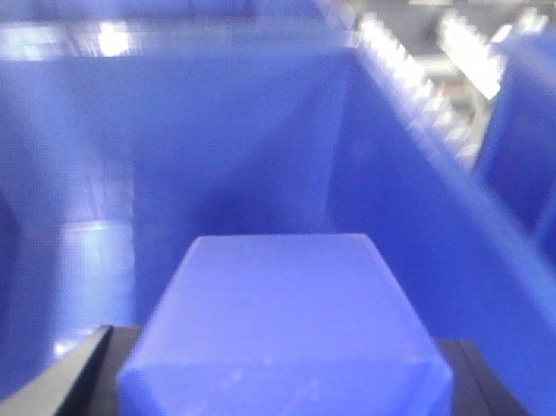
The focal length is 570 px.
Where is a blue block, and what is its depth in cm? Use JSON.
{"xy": [284, 385], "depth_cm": 7.5}
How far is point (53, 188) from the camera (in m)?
0.492
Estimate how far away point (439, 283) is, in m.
0.359
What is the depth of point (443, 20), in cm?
96.7
